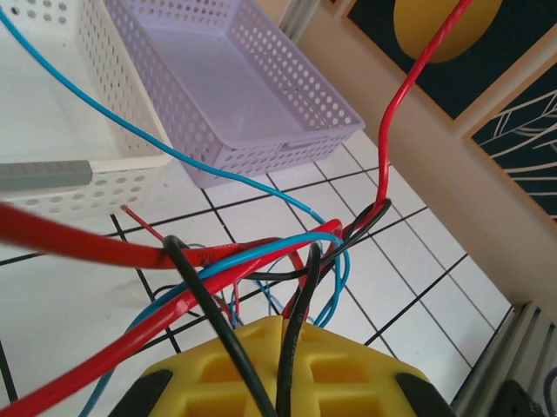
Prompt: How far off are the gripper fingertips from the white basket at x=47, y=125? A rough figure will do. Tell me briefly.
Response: About 344 mm.

